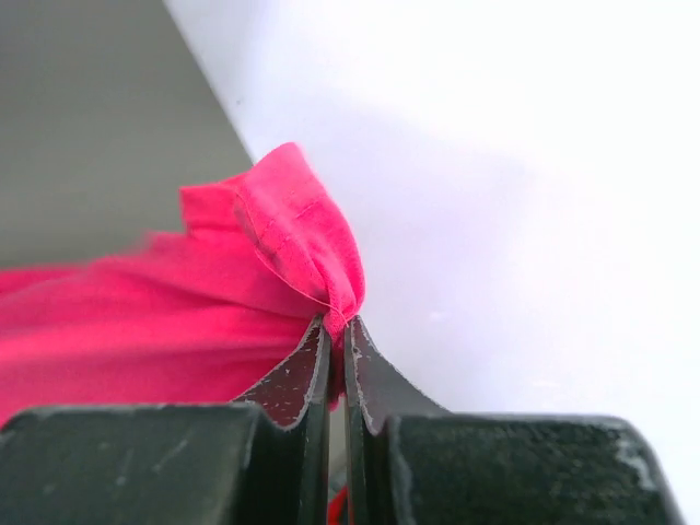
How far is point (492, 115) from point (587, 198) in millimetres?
137

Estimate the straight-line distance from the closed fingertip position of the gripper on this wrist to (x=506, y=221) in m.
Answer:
0.411

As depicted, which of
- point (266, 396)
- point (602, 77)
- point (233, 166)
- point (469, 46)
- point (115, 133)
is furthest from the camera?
point (233, 166)

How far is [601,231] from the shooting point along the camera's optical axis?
453 millimetres

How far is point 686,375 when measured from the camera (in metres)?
0.450

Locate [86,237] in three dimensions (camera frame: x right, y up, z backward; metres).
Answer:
(-0.303, 0.033, -0.490)

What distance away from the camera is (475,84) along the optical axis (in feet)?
1.566

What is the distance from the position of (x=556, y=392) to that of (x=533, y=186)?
0.862 feet

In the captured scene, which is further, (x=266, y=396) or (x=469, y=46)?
(x=469, y=46)

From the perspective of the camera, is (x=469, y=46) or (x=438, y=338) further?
(x=438, y=338)

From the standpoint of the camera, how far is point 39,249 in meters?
0.453

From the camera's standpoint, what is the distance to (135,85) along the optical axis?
606mm

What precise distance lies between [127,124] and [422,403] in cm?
63.0

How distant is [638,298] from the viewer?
0.453m

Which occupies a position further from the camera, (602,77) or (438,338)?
(438,338)

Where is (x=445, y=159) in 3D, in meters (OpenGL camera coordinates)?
(0.117, 0.131, -0.525)

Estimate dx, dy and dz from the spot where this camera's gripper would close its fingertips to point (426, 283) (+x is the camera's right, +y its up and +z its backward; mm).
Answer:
(110, -4, -449)

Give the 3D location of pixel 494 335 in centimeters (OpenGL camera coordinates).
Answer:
(19.1, -9.1, -56.4)

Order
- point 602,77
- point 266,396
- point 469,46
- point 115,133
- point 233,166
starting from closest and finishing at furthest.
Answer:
1. point 266,396
2. point 602,77
3. point 469,46
4. point 115,133
5. point 233,166

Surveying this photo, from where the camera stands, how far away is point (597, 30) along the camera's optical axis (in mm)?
399

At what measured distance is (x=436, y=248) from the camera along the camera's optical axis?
0.572m

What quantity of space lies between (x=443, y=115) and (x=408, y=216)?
0.136 m

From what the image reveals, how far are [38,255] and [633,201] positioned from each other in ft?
2.031

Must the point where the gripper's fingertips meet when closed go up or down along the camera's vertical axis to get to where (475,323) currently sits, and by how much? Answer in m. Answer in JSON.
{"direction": "down", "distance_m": 0.056}

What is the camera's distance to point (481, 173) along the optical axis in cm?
50.5

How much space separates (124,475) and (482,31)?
1.726 feet

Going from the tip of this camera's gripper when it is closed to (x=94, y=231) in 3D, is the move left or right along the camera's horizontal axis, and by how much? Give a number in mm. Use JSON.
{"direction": "left", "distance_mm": 296}
